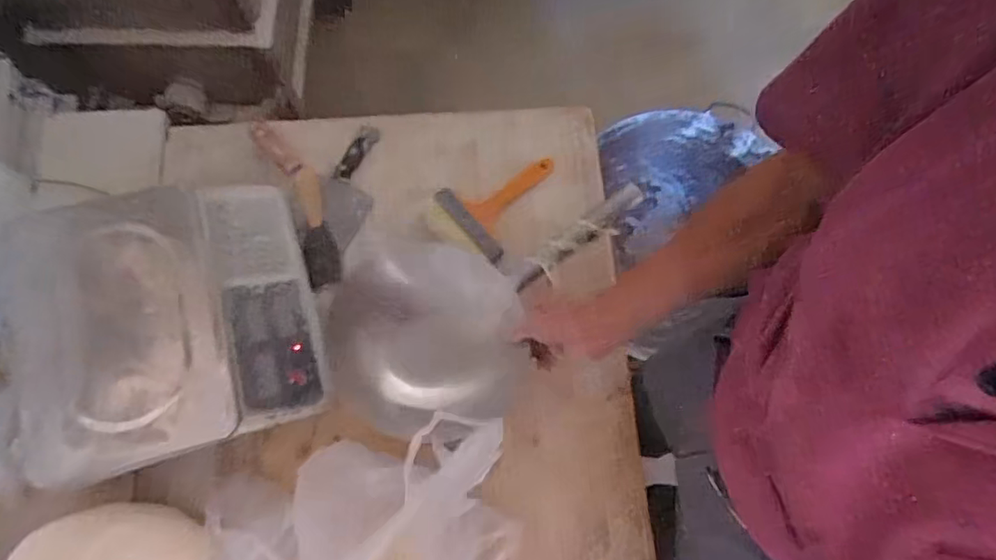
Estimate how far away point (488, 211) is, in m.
0.810
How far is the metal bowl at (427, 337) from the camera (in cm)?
69.0
